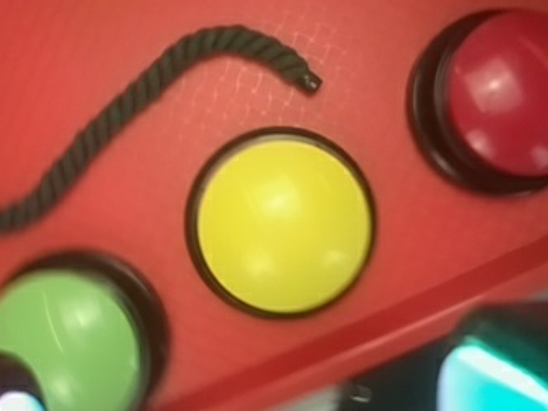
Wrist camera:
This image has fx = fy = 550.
Operator: Can you tell how far the spot at (402, 160) is from the camera, in centimeters?
Robot: 26.1
Operator: how far is it the spot at (349, 130) to the spot at (162, 334)
Use centimeters.
Robot: 13.1
Operator: Could you estimate how far the spot at (227, 114) is from the camera, in centimeters?
Robot: 25.9
Operator: Estimate the distance between the camera and the spot at (349, 130). Use centimeters.
Robot: 26.1
Operator: Let me know the depth of the spot at (361, 260). Use centimeters.
Robot: 23.2
Operator: Please tell me the depth of the spot at (316, 20) as seen from the camera. Use centimeters.
Robot: 26.2
Operator: Tell me the distance from the viewpoint to the spot at (28, 68). Use centimeters.
Robot: 25.9
